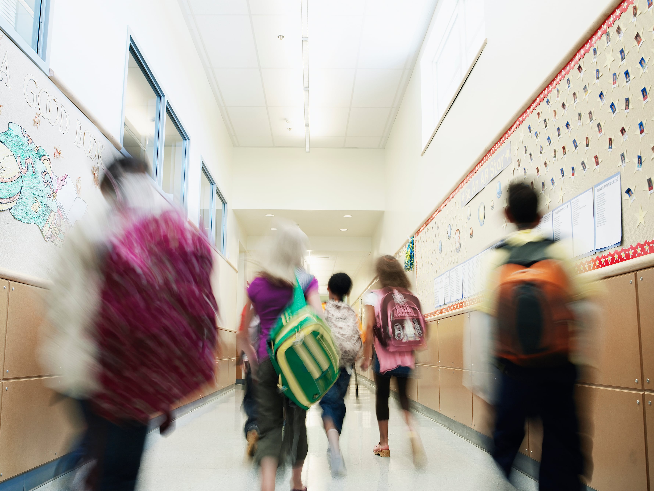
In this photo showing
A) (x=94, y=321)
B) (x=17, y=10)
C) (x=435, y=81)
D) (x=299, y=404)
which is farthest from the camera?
(x=435, y=81)

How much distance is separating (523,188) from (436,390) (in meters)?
3.81

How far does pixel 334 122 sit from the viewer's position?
8.72 meters

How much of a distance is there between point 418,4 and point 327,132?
3.62 metres

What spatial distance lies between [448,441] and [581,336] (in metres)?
2.74

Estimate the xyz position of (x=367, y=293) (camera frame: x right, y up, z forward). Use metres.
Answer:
(0.27, -0.32, 3.25)

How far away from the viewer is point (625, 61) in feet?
6.82

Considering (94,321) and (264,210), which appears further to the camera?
(264,210)

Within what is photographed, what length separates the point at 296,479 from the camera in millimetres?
2304

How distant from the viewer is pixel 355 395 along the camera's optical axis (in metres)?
8.13

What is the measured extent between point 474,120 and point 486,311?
2.97 meters

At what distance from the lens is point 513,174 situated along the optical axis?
3356mm

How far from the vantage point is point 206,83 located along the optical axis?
724 cm

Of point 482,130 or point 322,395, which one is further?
point 482,130

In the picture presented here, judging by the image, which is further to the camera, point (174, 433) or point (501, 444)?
point (174, 433)

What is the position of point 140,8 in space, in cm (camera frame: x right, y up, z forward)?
(-171, 218, 438)

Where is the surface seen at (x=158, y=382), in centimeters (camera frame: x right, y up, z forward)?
(-40, -33, 114)

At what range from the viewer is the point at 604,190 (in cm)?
223

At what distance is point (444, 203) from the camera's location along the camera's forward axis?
5.22 m

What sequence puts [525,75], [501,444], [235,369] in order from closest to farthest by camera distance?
[501,444] → [525,75] → [235,369]

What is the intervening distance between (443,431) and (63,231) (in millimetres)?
3556

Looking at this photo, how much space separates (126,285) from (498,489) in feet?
7.41

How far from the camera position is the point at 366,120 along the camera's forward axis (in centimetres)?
866
